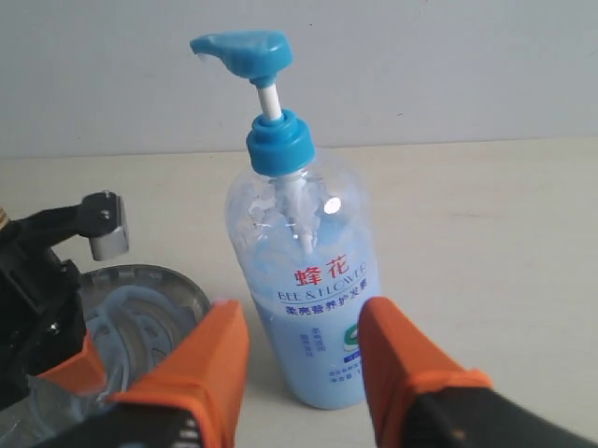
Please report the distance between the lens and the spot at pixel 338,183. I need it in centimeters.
25.3
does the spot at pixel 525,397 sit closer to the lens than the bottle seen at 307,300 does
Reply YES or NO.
NO
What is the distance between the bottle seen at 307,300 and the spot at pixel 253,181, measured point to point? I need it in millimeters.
74
